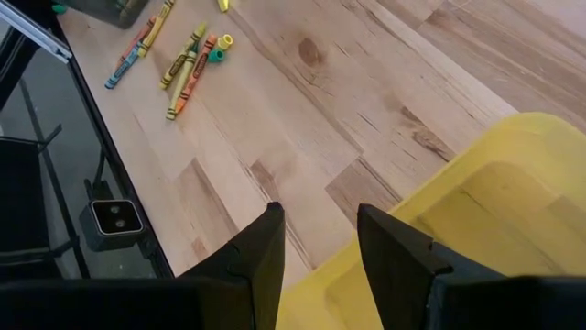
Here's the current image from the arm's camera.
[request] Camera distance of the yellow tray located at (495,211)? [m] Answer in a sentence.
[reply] The distance from the camera to the yellow tray located at (495,211) is 0.186 meters.
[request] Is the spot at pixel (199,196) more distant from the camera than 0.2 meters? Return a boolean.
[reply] True
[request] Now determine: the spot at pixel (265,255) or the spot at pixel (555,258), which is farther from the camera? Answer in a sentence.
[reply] Between the spot at pixel (265,255) and the spot at pixel (555,258), the object deeper in the scene is the spot at pixel (555,258).
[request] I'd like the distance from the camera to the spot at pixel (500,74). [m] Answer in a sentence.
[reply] The spot at pixel (500,74) has a depth from the camera of 0.195 meters.
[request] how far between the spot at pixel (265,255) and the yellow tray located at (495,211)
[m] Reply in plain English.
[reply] Straight-line distance, the spot at pixel (265,255) to the yellow tray located at (495,211): 0.179 meters.
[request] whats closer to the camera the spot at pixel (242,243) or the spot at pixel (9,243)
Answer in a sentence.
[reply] Weighing the spot at pixel (242,243) against the spot at pixel (9,243) for camera distance, the nearer is the spot at pixel (242,243).
